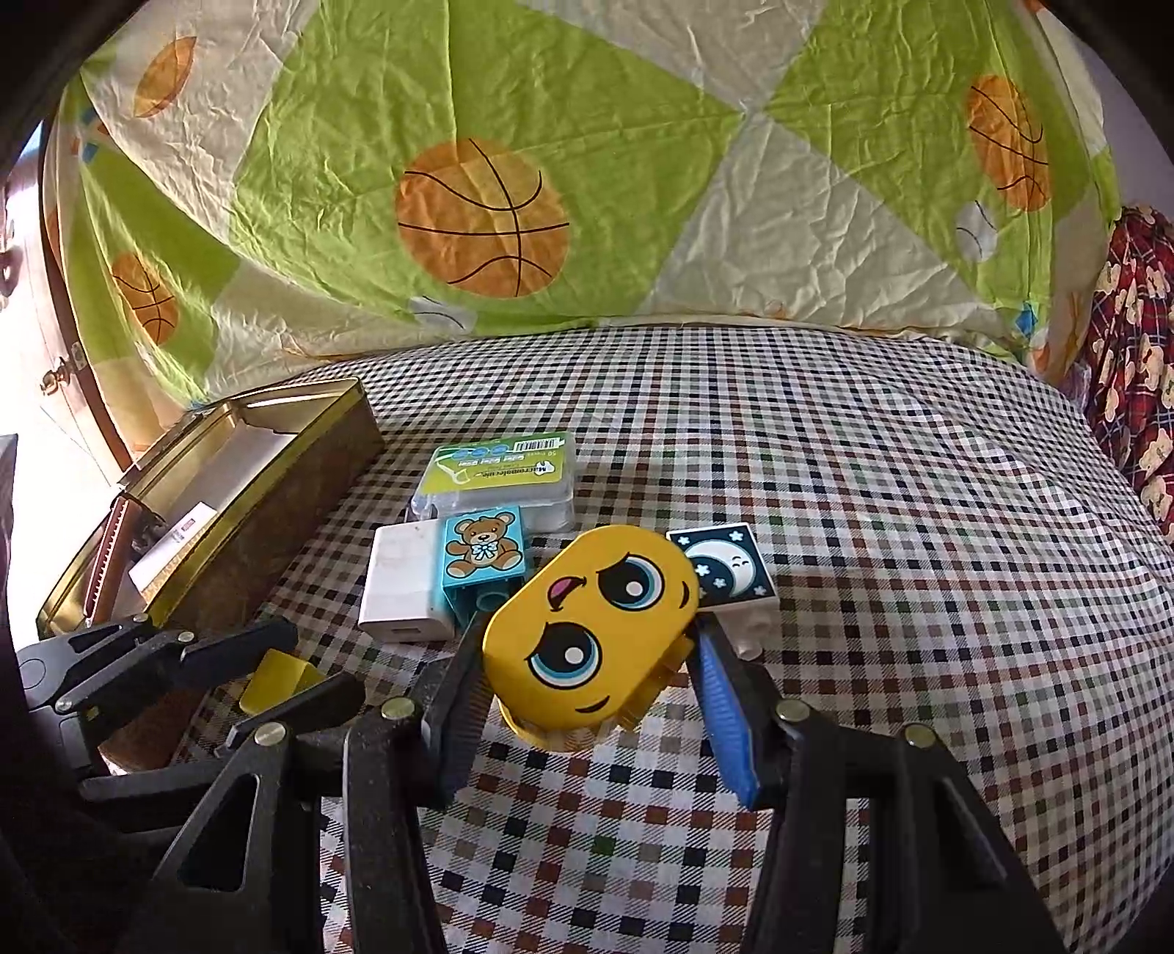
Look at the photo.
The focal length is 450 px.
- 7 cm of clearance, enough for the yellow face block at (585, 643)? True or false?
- True
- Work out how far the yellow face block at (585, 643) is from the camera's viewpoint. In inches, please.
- Its depth is about 4.0 in.
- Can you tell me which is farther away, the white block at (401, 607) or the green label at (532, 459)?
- The green label lies farther out.
